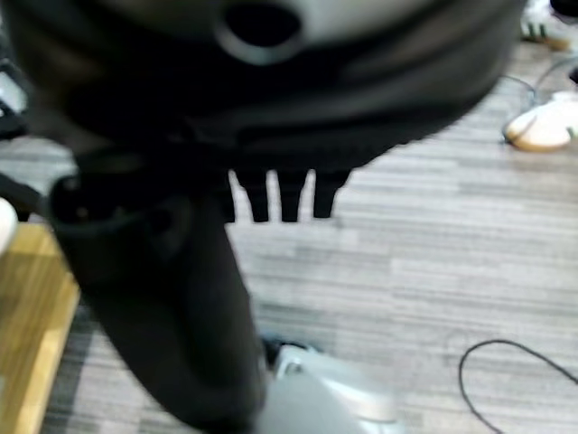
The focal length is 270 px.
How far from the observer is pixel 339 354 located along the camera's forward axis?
1.738 ft

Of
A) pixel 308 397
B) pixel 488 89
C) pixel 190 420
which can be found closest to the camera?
pixel 488 89

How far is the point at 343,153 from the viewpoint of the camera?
0.209ft

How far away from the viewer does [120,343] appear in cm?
7.2

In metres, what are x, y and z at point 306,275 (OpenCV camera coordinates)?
(0.039, 0.107, 0.592)

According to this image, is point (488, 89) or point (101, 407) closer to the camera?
point (488, 89)

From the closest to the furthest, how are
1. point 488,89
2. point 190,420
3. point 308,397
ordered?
point 488,89
point 190,420
point 308,397

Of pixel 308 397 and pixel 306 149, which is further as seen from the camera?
pixel 308 397

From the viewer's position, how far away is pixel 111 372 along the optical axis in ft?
1.764

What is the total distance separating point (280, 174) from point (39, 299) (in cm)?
58.4

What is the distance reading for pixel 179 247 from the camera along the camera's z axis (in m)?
0.066

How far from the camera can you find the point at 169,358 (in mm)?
76

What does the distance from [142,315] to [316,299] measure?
52.9 cm

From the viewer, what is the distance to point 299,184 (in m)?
0.118

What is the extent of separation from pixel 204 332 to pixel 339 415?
0.350ft

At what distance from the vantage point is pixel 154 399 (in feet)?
0.275

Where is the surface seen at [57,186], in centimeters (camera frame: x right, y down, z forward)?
(-5.3, -0.9, 6.2)

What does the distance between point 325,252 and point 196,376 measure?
542 mm

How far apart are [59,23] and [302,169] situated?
49 mm

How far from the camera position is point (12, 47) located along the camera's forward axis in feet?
0.141

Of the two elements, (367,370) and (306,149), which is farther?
(367,370)

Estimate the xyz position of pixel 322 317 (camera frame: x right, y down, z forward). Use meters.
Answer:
(0.070, 0.187, 0.556)

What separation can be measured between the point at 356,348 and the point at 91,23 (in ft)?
1.914
